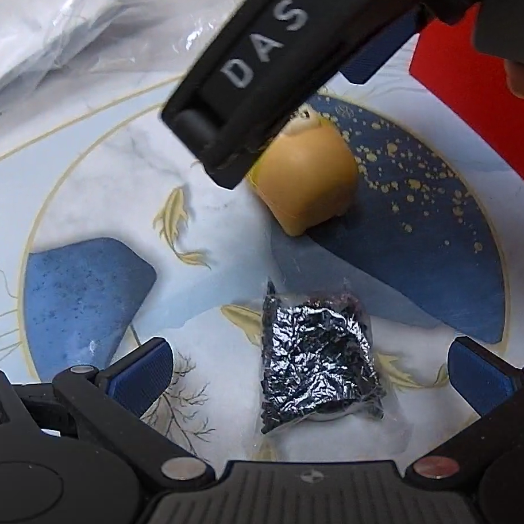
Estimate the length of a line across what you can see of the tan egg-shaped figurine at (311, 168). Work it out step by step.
True size ≈ 4.6 cm
Edges: (265, 204), (347, 142)
Size in pixels = √((347 - 265)² + (204 - 142)²) = 103 px
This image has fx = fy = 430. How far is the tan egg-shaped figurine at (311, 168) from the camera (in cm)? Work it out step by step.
Depth = focal length × true size / size in pixels = 430 × 4.6 / 103 = 19.2 cm
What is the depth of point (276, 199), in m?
0.187
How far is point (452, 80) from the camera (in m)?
0.262
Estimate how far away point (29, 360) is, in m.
0.154
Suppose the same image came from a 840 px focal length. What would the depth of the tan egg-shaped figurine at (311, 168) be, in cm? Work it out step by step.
Depth = focal length × true size / size in pixels = 840 × 4.6 / 103 = 37.5 cm
